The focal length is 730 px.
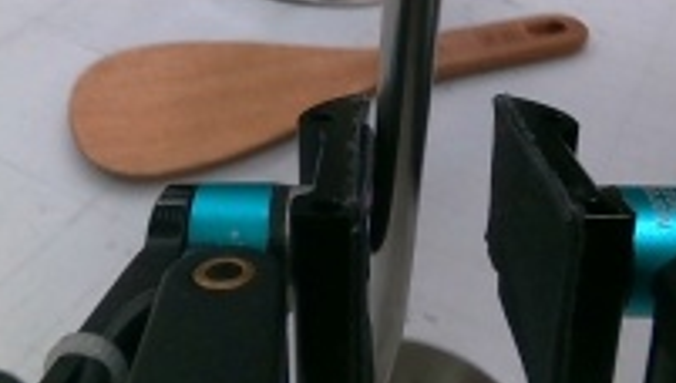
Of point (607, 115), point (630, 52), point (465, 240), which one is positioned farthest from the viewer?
point (630, 52)

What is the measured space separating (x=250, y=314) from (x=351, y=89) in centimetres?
23.3

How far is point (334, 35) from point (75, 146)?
0.123 m

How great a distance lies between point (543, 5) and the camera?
353 millimetres

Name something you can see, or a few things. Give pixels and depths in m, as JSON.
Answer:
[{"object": "wooden rice paddle", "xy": [287, 89], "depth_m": 0.291}]

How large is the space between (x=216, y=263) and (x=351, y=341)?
0.73 inches

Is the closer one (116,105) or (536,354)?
(536,354)

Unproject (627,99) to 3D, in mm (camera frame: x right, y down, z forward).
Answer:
(123, -39, 303)

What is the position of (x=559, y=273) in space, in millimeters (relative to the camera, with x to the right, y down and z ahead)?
(24, 9, 81)

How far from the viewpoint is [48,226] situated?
0.249 m

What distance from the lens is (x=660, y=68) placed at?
31.9 cm

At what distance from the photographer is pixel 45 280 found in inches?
9.24

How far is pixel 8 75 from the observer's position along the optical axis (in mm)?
303

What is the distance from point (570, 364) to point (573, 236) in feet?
0.050

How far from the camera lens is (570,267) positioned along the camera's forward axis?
0.078 m

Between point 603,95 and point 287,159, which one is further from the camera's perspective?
point 603,95

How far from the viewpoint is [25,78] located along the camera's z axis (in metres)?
0.302

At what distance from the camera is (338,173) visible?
82 millimetres
